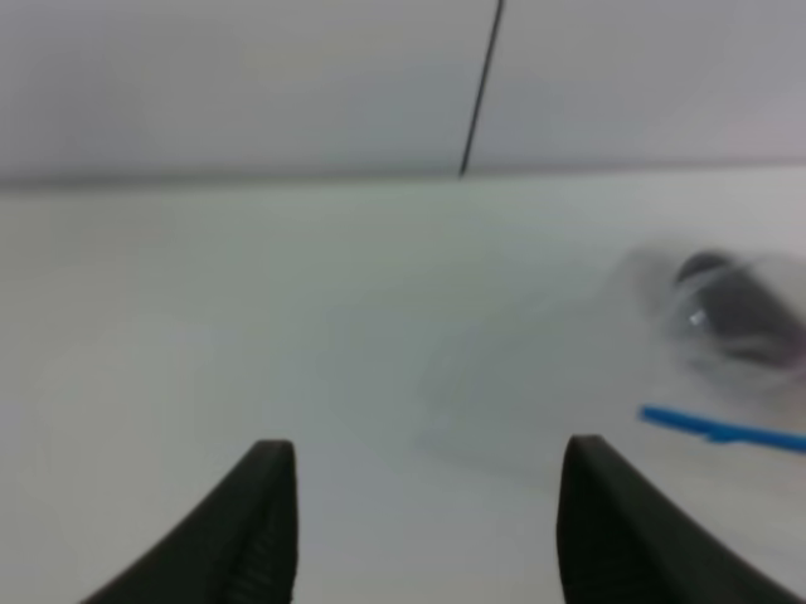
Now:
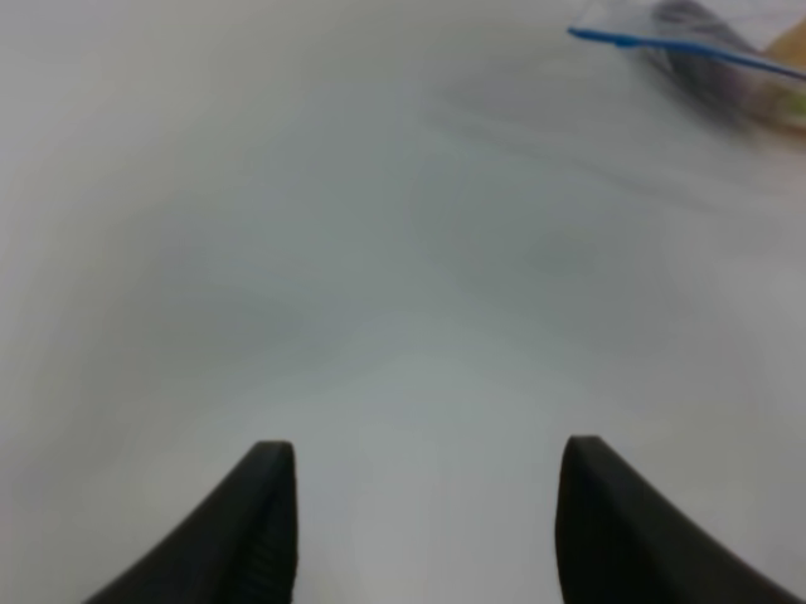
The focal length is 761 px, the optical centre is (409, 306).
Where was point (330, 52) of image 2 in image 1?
[355, 385]
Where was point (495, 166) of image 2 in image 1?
hidden
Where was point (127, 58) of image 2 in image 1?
[82, 446]
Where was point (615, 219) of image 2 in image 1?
out of view
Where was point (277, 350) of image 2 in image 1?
out of view
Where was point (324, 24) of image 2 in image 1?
[339, 330]
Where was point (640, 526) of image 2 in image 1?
on the gripper
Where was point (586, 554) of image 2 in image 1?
on the gripper
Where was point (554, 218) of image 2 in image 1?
out of view
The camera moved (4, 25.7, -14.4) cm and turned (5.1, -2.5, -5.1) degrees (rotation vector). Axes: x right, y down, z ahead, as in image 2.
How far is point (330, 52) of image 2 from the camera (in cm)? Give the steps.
Same point in image 1: (355, 385)
Lens distortion: small
With the camera's turn undone = (355, 385) rotated by (-5.1, 2.5, 5.1) degrees = (378, 450)
Parallax in y = 450 - 52 = 398 px
Pixels from centre = 450 - 306 = 144 px
Depth = (focal length × move down - pixels from centre × move ahead) / parallax = (761 × 25.7 - 144 × (-14.4)) / 398 = (19557.7 - (-2073.6)) / 398 = 21631.3 / 398 = 54.4 cm
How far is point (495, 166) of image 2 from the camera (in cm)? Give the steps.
Same point in image 1: hidden, so can't triangulate
Depth ≈ 48.4 cm
